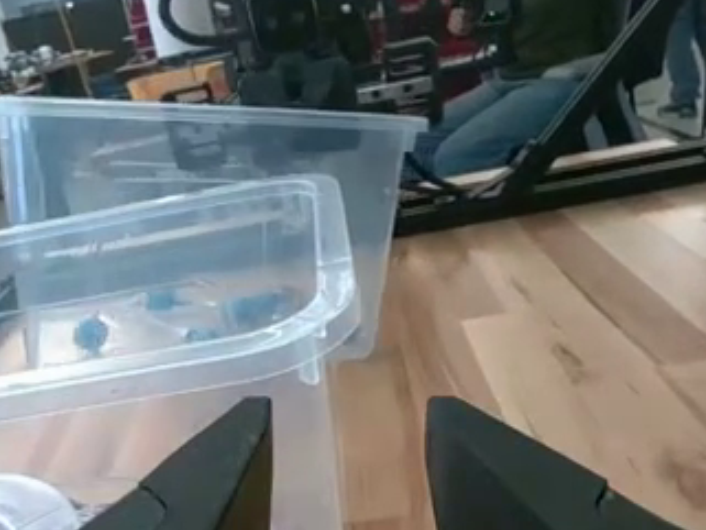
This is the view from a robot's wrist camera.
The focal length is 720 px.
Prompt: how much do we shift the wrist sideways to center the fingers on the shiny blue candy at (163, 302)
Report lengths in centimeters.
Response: Left 7.1 centimeters.

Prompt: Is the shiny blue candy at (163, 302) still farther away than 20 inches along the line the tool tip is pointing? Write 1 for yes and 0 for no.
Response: 0

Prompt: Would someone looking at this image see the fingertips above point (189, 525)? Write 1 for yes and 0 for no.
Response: 1.

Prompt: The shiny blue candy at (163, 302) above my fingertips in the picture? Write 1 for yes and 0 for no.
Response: 1.

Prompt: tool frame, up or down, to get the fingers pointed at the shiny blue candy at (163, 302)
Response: Down.

